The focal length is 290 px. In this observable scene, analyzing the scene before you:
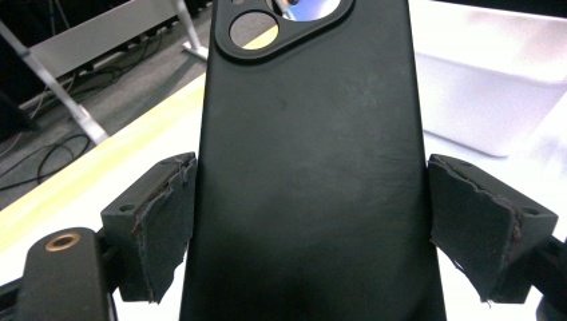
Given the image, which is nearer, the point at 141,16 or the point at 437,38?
the point at 437,38

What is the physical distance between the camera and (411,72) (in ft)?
0.312

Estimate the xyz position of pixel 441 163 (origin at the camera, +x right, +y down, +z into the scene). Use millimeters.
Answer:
(45, 1, 83)

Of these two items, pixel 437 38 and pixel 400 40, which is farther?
pixel 437 38

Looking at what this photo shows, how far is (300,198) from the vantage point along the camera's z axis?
0.292 ft

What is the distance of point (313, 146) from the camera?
91mm

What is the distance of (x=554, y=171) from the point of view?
0.870 ft

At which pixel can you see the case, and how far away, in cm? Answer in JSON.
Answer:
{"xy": [308, 134], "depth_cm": 9.1}

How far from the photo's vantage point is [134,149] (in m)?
0.399

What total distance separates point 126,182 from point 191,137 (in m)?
0.092

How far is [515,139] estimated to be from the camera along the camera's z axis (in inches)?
10.06

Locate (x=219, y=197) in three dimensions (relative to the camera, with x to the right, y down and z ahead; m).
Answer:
(-0.020, 0.011, 0.089)

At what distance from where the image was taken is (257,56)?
0.309ft

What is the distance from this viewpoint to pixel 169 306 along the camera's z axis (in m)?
0.239

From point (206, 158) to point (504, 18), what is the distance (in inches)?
12.81

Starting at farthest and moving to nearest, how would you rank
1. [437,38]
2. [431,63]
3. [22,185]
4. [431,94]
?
[22,185] → [437,38] → [431,94] → [431,63]

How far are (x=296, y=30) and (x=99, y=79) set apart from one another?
6.791 feet

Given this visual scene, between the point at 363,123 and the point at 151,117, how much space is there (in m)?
0.420
